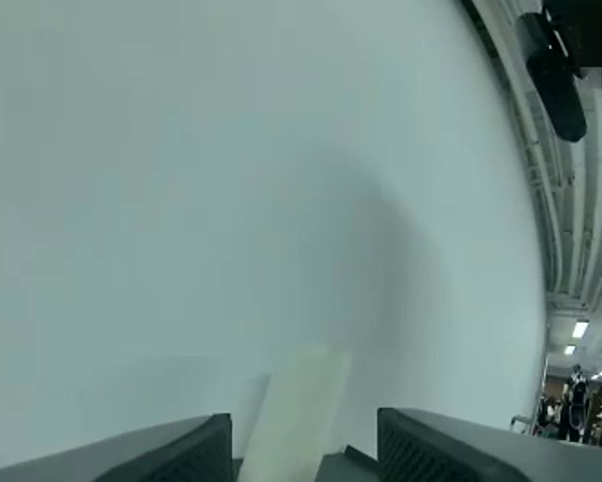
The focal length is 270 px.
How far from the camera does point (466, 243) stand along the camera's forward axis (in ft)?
1.55

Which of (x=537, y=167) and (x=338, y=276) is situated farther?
(x=537, y=167)

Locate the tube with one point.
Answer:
(291,417)

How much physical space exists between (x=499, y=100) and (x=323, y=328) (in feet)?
4.48

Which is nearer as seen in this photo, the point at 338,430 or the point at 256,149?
the point at 256,149

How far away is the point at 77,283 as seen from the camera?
0.392ft

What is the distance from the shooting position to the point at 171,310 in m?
0.15

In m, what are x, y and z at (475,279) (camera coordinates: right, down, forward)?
(0.362, 0.071, 0.507)

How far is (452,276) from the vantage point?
1.367 ft

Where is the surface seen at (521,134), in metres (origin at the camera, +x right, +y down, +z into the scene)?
(1.311, -0.686, 1.381)

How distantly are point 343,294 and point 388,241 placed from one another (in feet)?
0.30

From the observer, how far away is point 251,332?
0.18 meters

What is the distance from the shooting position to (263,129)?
0.20 metres

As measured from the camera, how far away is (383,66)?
1.079 feet

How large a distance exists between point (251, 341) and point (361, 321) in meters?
0.12

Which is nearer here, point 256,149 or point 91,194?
point 91,194

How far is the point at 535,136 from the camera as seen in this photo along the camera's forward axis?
4.128 feet

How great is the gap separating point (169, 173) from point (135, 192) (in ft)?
0.08
